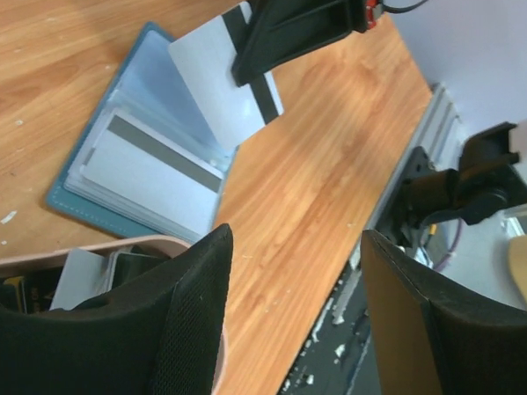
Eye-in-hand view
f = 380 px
In this image, is the card at (x=242, y=108) less than 21 cm from the tips of the fingers? True or false? -> True.
